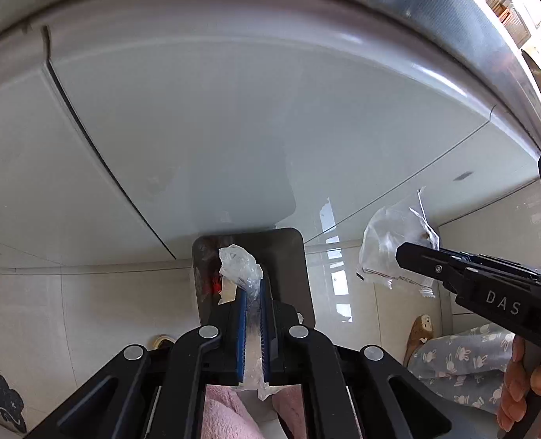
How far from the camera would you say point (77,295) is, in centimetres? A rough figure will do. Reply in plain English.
Looks like 58 centimetres.
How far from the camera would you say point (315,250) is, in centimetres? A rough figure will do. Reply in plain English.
Looks like 83 centimetres.
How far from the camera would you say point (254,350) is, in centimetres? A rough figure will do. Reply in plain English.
Looks like 11 centimetres.
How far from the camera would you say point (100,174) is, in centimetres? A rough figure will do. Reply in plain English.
Looks like 17 centimetres.
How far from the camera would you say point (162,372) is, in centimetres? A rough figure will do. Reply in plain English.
Looks like 6 centimetres.
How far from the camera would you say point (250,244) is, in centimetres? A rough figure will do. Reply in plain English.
Looks like 46 centimetres.
